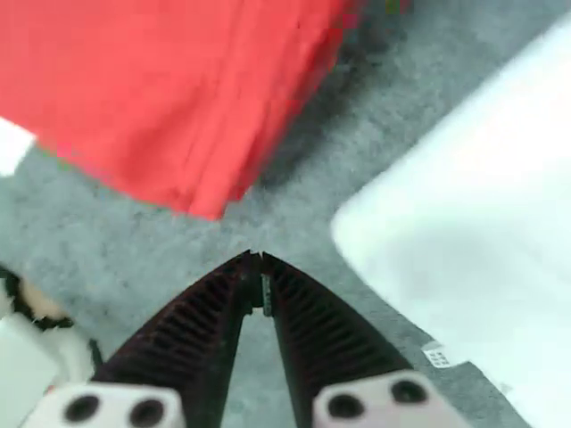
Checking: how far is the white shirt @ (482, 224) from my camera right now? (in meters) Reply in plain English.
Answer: By my estimate, the white shirt @ (482, 224) is 0.121 meters from the camera.
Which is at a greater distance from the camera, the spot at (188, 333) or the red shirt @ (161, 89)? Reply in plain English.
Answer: Depth comparison of the spot at (188, 333) and the red shirt @ (161, 89): the farther is the red shirt @ (161, 89).
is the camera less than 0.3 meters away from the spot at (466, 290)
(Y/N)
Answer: Y.
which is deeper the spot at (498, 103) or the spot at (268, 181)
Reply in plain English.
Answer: Of the spot at (498, 103) and the spot at (268, 181), the one sitting further away is the spot at (268, 181).
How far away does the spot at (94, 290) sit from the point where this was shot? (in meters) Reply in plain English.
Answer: Looking through the camera, the spot at (94, 290) is about 0.216 meters away.
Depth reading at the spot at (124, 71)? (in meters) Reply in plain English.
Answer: The camera is separated from the spot at (124, 71) by 0.140 meters.
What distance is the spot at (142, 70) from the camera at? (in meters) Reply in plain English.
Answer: The z-distance from the camera to the spot at (142, 70) is 0.139 meters.
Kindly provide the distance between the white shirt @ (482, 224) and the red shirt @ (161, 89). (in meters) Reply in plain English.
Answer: The white shirt @ (482, 224) and the red shirt @ (161, 89) sit about 0.111 meters from each other.
